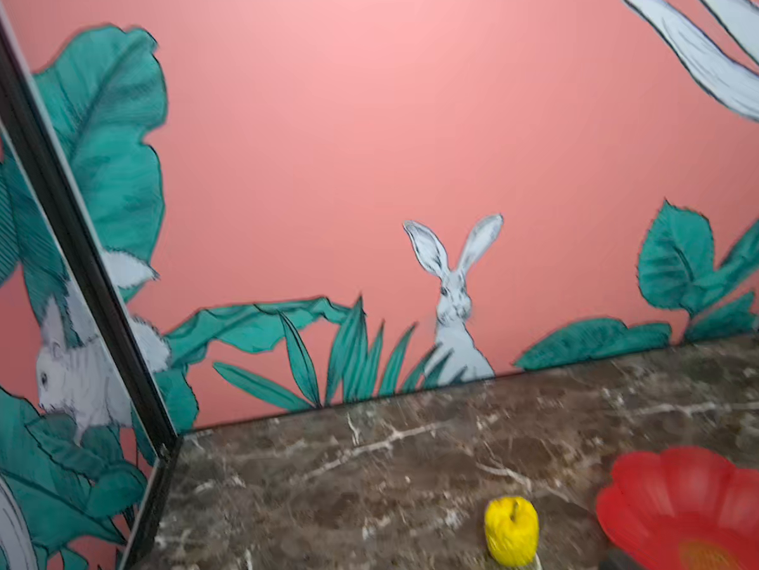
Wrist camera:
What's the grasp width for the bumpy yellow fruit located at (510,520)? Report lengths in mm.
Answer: About 59 mm.
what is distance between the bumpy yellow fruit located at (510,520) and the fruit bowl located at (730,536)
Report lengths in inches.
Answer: Roughly 10.9 in.
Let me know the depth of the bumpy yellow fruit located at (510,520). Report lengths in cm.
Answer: 49.4 cm.
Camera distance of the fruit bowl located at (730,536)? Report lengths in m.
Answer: 0.518 m, roughly.
